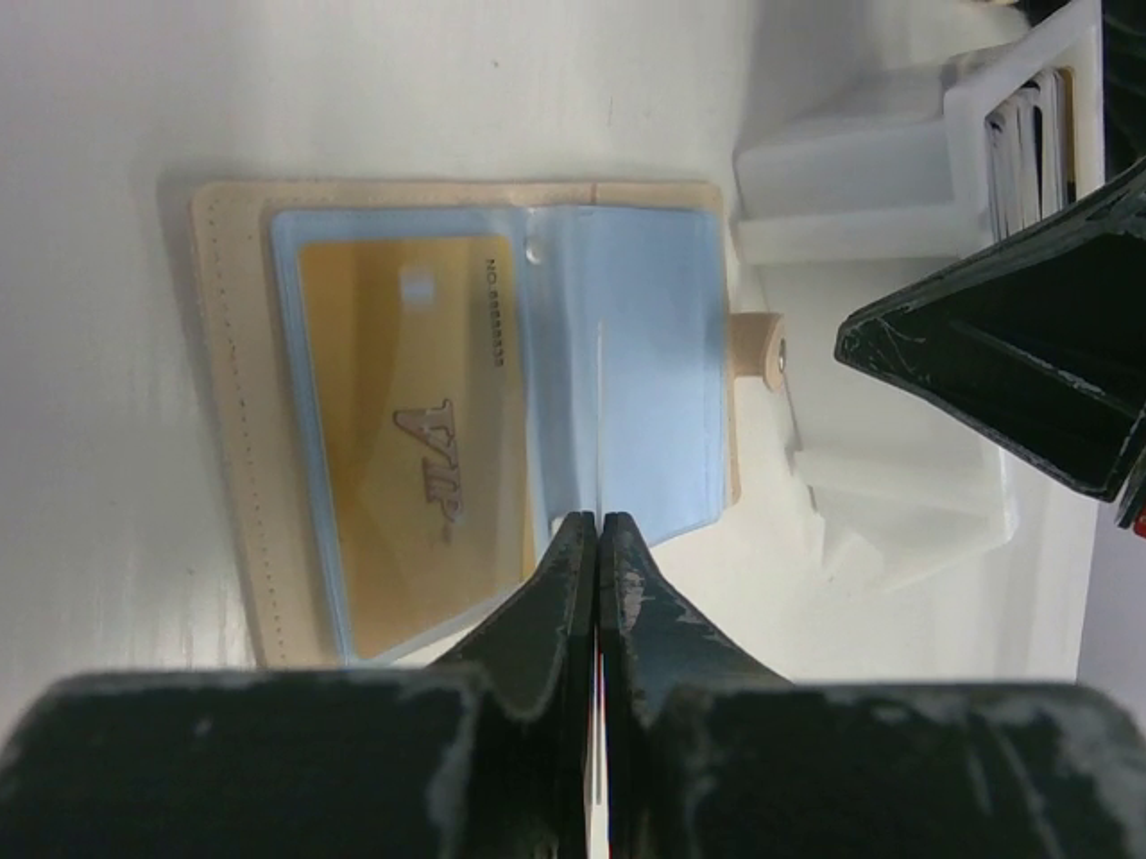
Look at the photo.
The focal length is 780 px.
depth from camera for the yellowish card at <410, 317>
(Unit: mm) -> 166 millimetres
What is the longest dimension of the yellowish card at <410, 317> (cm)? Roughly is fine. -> 9 centimetres
